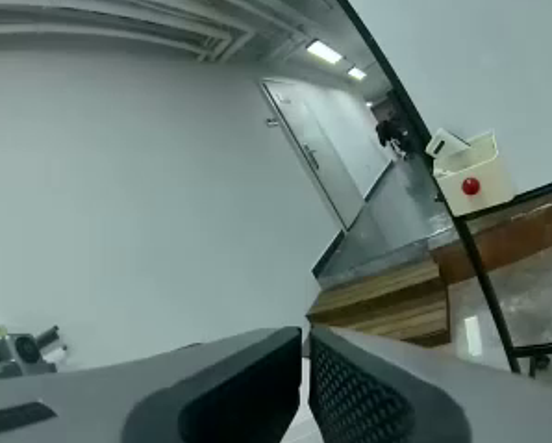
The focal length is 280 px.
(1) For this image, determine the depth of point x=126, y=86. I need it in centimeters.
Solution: Roughly 172.5 centimeters.
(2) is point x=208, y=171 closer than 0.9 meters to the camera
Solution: no
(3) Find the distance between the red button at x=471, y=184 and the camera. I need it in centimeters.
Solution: Depth: 40.7 centimeters.
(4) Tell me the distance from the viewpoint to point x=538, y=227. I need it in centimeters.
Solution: I'd say 129.3 centimeters.
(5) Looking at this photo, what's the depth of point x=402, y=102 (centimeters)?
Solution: Close to 52.2 centimeters.
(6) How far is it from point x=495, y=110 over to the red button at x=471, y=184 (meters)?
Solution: About 0.166 meters apart.
